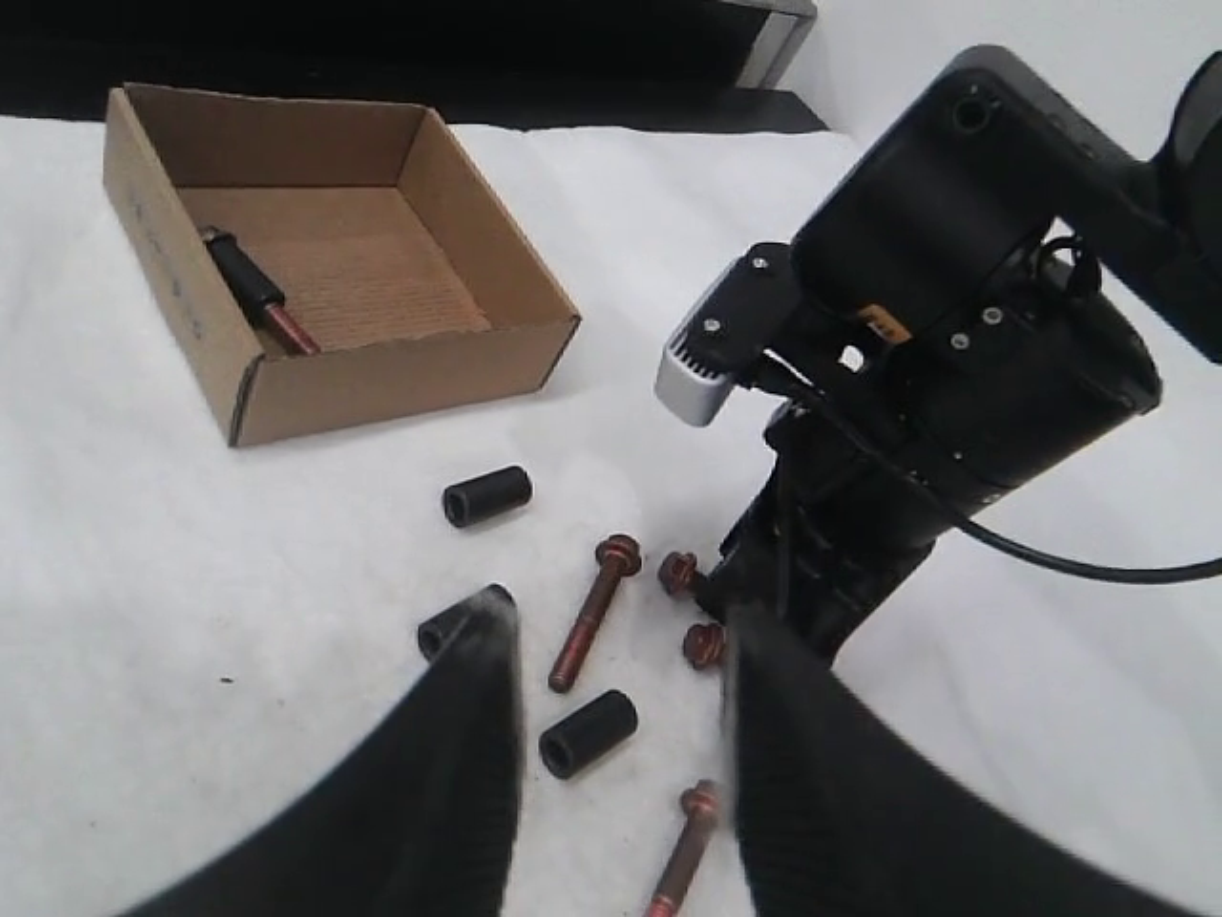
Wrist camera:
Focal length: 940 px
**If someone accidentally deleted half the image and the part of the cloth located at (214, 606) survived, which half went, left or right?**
Right.

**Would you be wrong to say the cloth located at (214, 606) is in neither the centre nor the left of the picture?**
Yes.

